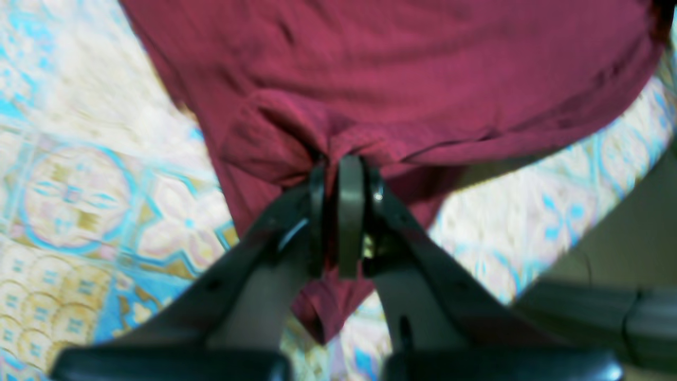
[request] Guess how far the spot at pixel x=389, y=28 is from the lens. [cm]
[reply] 27 centimeters
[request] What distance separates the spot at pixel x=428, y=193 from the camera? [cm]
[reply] 28 centimeters
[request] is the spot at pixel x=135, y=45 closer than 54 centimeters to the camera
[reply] yes
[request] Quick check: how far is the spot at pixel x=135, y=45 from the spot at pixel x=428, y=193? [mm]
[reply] 295 millimeters
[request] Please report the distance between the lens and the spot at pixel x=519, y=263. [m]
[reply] 0.28 meters
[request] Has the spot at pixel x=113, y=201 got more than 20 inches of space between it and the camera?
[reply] no
